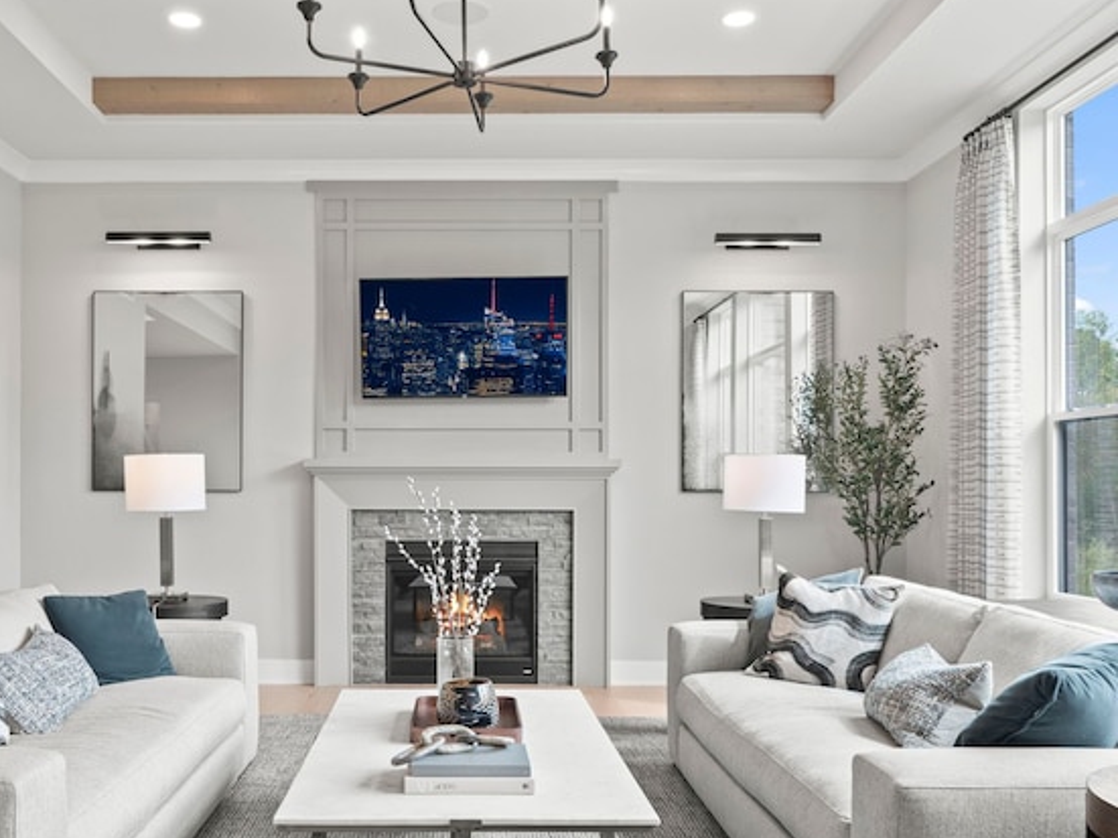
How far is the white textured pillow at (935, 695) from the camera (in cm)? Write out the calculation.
Endpoints: (864, 695), (991, 695)
Real size ~ 33.8 cm
Apparent size = 991 - 864 = 127 px
Focal length ~ 980 px
Distance = focal length * real size / apparent size = 980 * 33.8 / 127 = 260.8 cm
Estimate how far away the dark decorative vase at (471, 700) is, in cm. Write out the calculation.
Endpoints: (436, 705), (499, 705)
Real size ~ 18.4 cm
Apparent size = 499 - 436 = 63 px
Distance = focal length * real size / apparent size = 980 * 18.4 / 63 = 286.2 cm
